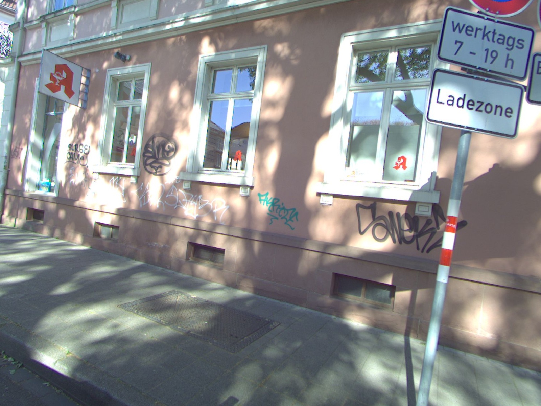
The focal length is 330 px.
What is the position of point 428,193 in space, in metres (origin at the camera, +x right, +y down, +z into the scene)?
(1.83, -0.10, 3.99)

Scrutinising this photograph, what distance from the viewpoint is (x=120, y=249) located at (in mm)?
6231

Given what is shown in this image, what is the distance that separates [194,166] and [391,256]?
136 inches

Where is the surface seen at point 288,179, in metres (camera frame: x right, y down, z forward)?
(0.26, -0.33, 4.87)

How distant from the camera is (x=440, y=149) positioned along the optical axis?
159 inches

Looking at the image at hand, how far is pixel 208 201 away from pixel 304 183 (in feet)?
5.60

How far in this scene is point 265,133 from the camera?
5099 millimetres

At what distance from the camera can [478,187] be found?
3814 mm

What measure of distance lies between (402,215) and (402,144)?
1.20m

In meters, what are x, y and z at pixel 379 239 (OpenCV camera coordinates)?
(1.35, 0.44, 4.20)

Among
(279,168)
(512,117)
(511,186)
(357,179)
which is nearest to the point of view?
(512,117)

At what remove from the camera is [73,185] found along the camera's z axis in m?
7.22

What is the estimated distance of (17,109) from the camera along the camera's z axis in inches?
337

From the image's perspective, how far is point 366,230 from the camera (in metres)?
4.30

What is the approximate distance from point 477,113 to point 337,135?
255 cm

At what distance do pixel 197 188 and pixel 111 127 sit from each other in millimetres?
2915

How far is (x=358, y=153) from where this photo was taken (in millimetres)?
5074

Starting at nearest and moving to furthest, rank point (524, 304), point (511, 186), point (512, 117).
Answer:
point (512, 117)
point (524, 304)
point (511, 186)

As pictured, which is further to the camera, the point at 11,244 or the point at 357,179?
the point at 11,244

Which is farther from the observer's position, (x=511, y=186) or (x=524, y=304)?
(x=511, y=186)

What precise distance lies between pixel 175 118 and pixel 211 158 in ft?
3.04

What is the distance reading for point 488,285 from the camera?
363cm

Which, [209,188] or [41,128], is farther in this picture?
[41,128]
